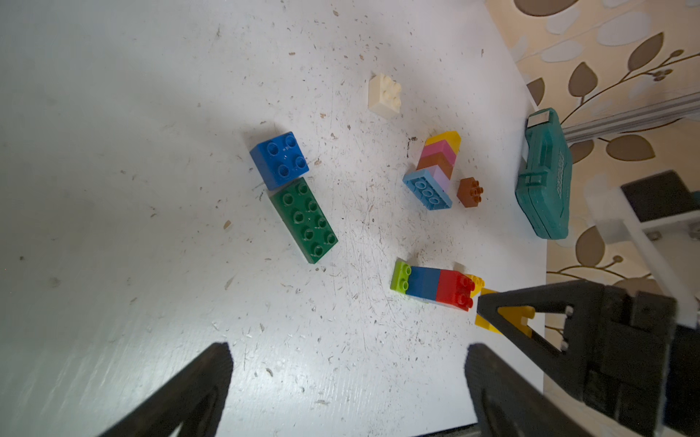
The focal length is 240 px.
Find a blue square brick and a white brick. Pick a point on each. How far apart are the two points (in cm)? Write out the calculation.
Blue square brick: pixel (280, 158), depth ≈ 18.3 cm
White brick: pixel (385, 95), depth ≈ 25.6 cm
Difference across the image ≈ 12.0 cm
Depth difference = 25.6 - 18.3 = 7.3 cm
Total distance = sqrt(difference across the image^2 + depth difference^2) = sqrt(12.0^2 + 7.3^2) = 14.0 cm
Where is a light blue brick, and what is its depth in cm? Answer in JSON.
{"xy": [428, 190], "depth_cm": 29.4}
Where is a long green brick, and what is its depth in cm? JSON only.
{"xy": [304, 221], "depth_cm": 20.2}
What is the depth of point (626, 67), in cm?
56.1
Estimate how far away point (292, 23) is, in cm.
21.7
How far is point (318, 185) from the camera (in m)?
0.225
